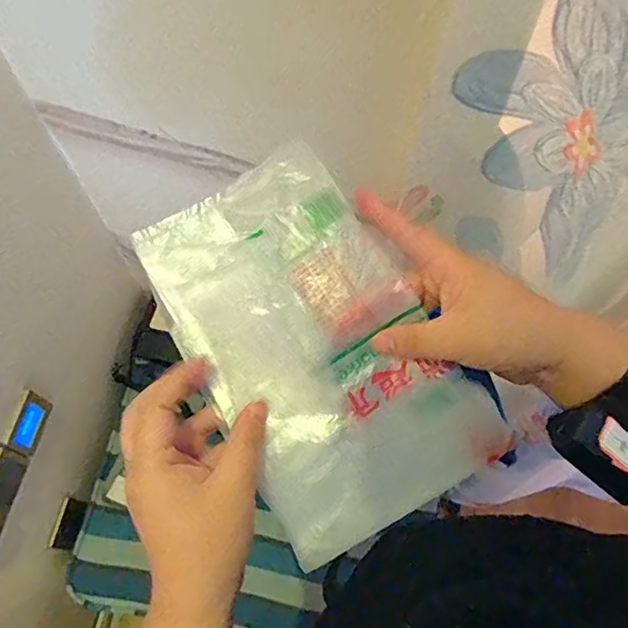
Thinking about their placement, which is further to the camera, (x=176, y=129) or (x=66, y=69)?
(x=176, y=129)

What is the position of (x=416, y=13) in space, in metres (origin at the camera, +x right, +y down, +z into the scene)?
(0.095, -0.279, 0.522)

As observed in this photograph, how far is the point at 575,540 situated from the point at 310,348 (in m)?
0.263

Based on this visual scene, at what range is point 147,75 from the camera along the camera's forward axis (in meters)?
0.698

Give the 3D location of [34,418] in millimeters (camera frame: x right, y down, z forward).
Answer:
(-429, 161, 865)

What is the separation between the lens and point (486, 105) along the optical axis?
603 millimetres

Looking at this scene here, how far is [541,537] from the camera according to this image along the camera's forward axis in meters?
0.442

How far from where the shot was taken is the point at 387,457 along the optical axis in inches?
14.27

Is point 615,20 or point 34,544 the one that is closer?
point 615,20

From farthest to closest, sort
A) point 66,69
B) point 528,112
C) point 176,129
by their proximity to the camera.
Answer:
point 176,129 > point 66,69 > point 528,112

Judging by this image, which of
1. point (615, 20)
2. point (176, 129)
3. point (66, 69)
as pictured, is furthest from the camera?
point (176, 129)

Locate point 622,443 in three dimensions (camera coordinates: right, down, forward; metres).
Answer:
(0.182, 0.076, 0.331)

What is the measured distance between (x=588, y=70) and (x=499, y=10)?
103mm

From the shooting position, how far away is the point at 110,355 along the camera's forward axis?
114.0 cm

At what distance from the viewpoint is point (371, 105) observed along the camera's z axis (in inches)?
26.20

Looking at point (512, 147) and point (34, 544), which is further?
point (34, 544)

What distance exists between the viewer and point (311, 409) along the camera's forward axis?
0.355 m

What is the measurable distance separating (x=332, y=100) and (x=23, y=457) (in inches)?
27.09

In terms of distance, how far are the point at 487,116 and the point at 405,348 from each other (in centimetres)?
37.6

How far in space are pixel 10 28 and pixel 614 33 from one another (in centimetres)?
63.7

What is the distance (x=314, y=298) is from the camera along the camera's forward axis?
0.374m

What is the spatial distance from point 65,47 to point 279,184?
1.480 feet

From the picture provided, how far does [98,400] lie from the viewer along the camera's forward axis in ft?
3.663
